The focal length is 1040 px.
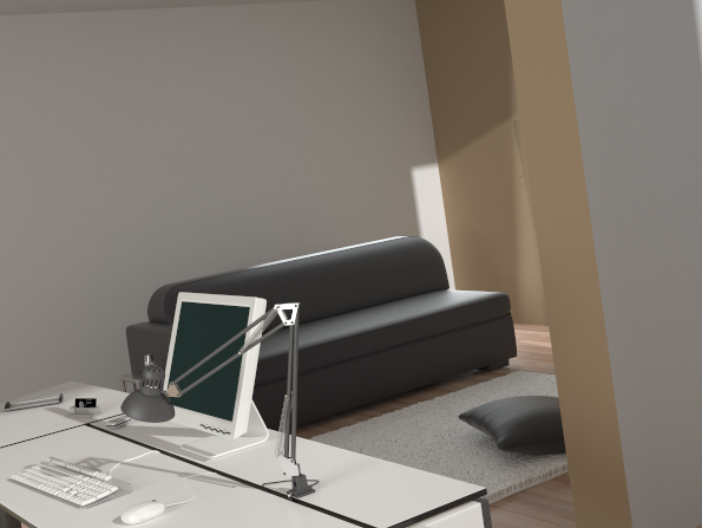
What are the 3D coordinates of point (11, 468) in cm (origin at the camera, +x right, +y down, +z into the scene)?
(-101, 61, 307)

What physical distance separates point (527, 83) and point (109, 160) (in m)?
3.81

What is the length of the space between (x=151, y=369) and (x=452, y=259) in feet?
19.7

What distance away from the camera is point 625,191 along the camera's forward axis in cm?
362

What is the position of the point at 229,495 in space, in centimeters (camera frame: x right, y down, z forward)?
(-30, 56, 257)

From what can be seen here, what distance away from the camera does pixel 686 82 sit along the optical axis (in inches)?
150

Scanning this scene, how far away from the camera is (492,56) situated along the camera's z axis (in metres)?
7.71

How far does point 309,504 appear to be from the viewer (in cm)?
244

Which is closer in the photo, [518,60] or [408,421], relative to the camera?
[518,60]

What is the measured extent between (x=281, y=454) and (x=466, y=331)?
3.97 meters

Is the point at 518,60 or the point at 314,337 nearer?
the point at 518,60

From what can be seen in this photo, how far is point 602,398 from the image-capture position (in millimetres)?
3628

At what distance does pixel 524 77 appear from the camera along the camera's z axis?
3627 mm

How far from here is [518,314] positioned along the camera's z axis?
315 inches

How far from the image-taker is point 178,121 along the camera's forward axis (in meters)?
7.02

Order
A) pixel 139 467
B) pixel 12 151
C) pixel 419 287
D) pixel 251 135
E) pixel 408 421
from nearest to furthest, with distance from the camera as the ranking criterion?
1. pixel 139 467
2. pixel 408 421
3. pixel 12 151
4. pixel 419 287
5. pixel 251 135

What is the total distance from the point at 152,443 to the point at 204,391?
12.4 inches

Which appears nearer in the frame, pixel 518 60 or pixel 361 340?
pixel 518 60

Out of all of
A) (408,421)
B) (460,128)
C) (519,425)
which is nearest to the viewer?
(519,425)

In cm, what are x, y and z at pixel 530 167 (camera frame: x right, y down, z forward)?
(63, -34, 369)

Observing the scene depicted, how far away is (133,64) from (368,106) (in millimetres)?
1983

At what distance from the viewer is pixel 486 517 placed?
7.89 ft

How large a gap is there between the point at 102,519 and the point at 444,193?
6.16m
